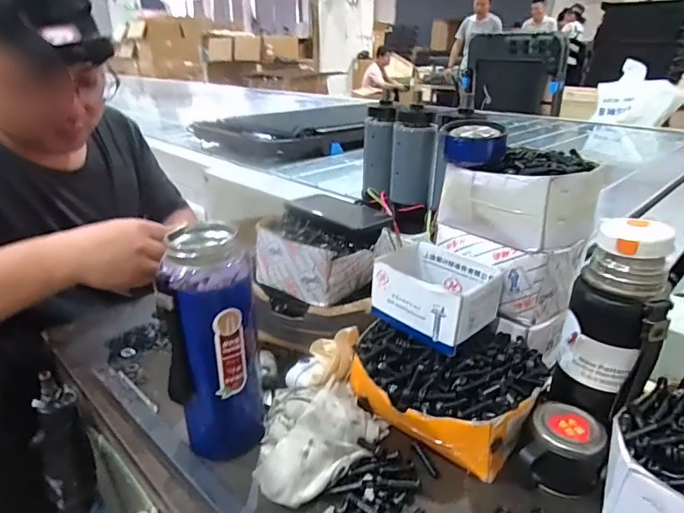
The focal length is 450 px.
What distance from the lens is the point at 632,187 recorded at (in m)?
1.816

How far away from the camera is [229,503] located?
0.397m

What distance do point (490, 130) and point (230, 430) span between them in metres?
0.404

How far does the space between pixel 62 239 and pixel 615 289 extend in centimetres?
60.8

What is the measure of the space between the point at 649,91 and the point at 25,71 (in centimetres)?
217.8

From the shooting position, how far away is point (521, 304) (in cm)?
49.1

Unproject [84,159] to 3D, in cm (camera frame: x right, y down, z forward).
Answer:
(-47.1, -17.7, 83.2)

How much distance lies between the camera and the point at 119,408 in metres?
0.502

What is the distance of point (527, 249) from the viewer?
469 millimetres

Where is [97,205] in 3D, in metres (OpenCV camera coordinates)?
(-0.461, -0.097, 0.859)

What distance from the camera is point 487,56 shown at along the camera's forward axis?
2.308 meters

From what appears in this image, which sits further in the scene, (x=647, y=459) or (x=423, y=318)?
(x=423, y=318)

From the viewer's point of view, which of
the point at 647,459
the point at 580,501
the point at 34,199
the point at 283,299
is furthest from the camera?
the point at 34,199

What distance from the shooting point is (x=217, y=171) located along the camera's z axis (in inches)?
49.31

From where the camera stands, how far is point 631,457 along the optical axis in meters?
0.351

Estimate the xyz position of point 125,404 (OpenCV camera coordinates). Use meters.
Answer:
(-0.239, 0.164, 0.503)

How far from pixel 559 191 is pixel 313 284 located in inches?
11.81

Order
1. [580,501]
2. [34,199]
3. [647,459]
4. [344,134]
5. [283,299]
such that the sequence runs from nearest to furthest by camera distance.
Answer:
[647,459] → [580,501] → [283,299] → [34,199] → [344,134]

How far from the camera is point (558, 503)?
0.398m

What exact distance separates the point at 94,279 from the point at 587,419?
59.4 centimetres

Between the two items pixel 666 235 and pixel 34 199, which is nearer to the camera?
pixel 666 235

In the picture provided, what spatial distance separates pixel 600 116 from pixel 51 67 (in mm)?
2210

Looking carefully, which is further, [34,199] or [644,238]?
[34,199]
